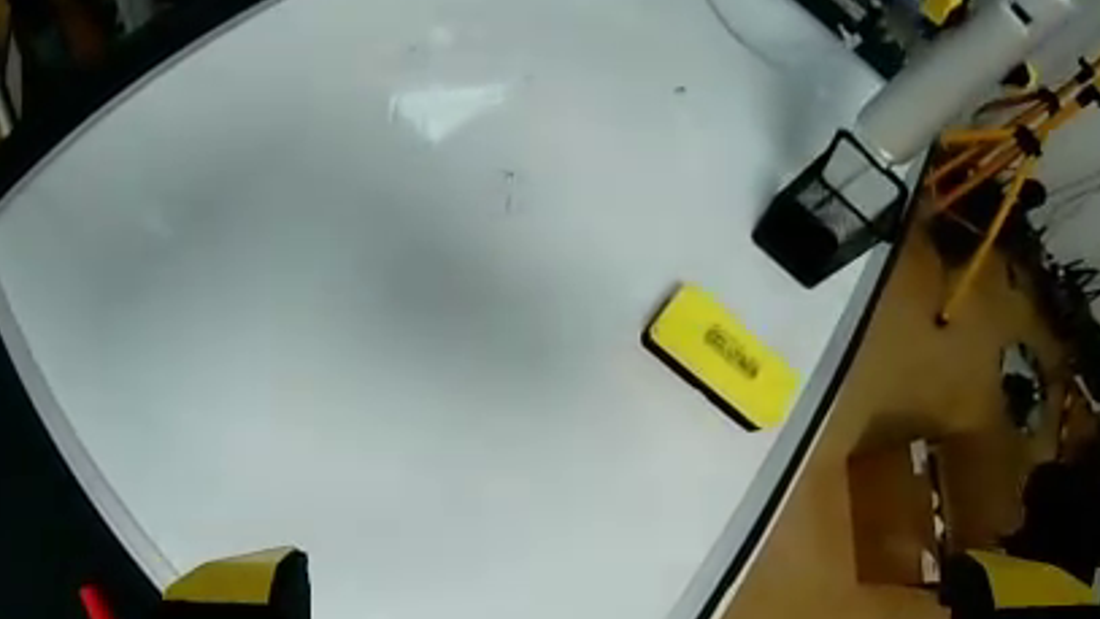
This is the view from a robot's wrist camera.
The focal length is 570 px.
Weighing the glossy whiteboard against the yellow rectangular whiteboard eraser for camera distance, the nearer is the glossy whiteboard.
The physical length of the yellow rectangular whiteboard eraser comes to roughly 11.4 centimeters.
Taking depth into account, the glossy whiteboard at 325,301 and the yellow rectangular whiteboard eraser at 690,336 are 23.8 centimeters apart.
